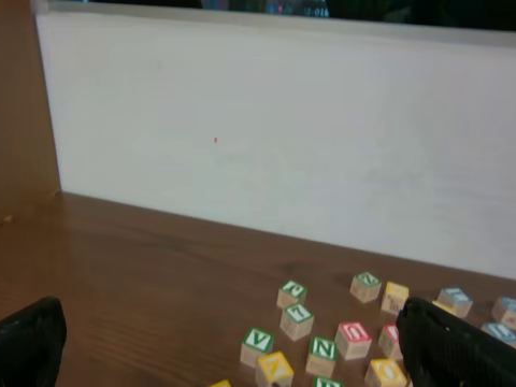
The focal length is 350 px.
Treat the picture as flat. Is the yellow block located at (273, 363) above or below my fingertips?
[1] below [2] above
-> [1]
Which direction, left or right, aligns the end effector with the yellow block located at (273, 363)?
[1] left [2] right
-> [2]
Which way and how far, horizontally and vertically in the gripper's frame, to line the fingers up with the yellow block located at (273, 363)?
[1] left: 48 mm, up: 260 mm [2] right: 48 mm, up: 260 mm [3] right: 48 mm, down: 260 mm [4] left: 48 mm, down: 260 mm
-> [3]
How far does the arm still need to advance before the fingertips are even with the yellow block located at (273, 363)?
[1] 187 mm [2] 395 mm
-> [1]
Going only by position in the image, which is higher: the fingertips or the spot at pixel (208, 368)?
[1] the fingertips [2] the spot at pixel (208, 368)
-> [1]
